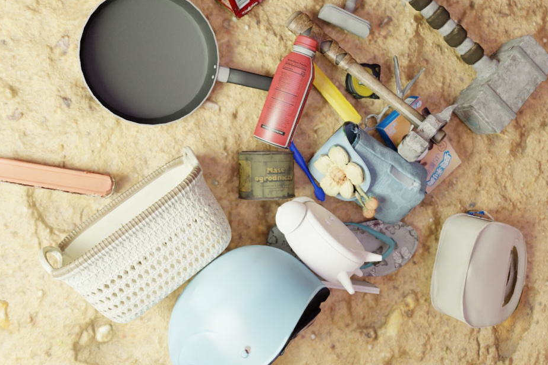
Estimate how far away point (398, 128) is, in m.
0.921
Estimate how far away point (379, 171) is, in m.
0.821
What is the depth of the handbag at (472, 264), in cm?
96.4
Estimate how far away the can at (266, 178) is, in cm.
85.9
